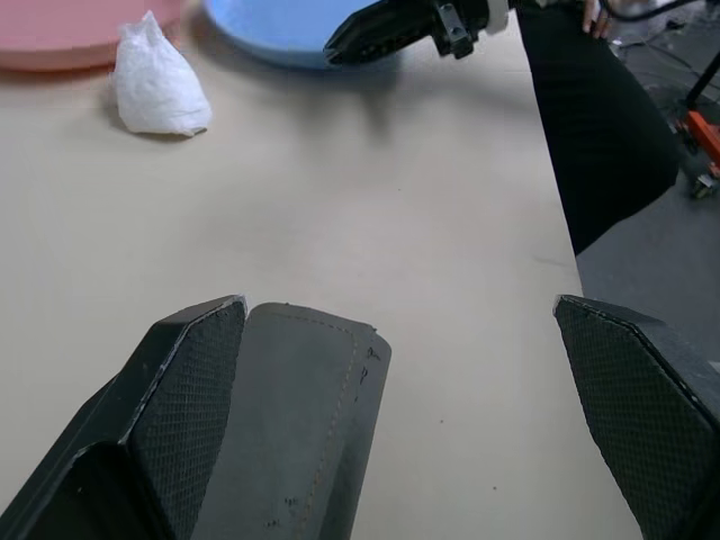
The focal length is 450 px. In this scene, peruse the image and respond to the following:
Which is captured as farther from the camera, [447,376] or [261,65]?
[261,65]

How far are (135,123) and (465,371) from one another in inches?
8.63

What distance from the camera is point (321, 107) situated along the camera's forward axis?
0.869 feet

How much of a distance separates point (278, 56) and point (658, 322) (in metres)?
0.284

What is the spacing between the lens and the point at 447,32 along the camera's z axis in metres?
0.262

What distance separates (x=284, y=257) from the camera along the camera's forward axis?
0.200 m

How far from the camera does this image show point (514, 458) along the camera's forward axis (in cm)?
15.1

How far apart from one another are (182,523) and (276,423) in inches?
2.39

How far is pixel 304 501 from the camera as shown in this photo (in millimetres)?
115

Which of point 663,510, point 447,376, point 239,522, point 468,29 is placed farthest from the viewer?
point 468,29

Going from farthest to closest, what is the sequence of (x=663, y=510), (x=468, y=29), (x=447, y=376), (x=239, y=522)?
(x=468, y=29) → (x=447, y=376) → (x=239, y=522) → (x=663, y=510)

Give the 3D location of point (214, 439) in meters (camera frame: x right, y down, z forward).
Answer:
(-0.027, 0.031, 0.081)

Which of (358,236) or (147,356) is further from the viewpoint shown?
(358,236)

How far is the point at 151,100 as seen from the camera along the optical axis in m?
0.241

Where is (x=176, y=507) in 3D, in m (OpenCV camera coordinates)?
(-0.027, 0.035, 0.064)

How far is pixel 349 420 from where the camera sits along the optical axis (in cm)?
13.0

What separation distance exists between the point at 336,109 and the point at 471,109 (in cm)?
8.4

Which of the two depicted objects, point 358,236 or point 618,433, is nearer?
point 618,433

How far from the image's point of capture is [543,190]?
0.241 meters

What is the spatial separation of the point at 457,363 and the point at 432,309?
26mm

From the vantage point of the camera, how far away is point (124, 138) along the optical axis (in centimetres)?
24.1

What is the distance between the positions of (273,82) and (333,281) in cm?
15.4

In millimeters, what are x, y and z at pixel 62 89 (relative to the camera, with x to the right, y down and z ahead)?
(-181, -111, 267)
